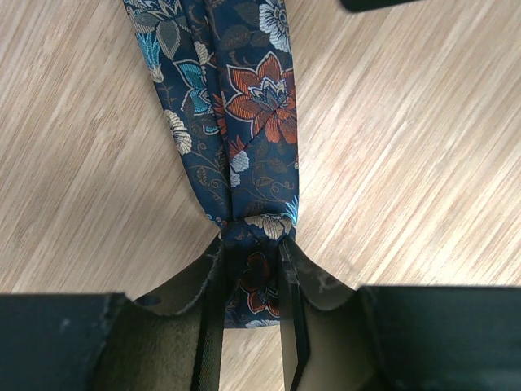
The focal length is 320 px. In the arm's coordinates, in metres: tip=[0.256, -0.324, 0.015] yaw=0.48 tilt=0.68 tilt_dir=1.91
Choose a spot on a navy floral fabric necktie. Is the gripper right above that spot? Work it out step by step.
Navy floral fabric necktie: at (217, 54)
Where the gripper would land: (254, 236)
Offset right in the image: about -0.015 m
Offset up in the image: about 0.075 m
Image right, in the arm's axes = (cos(yaw), sin(yaw)) = (cos(0.48), sin(0.48)) = (0.887, 0.462)
Image up, in the arm's axes = (-sin(yaw), cos(yaw)) = (-0.462, 0.887)
Move = offset right * image right + offset up * image up = -0.015 * (0.887, 0.462) + 0.075 * (-0.462, 0.887) = (-0.048, 0.060) m
Goal = tip + move = (0.256, -0.324) + (-0.048, 0.060) = (0.208, -0.264) m
Length of the move = sqrt((-0.048)^2 + 0.060^2) = 0.077 m
Lined up (within 0.02 m)? 0.077 >= 0.02, so no
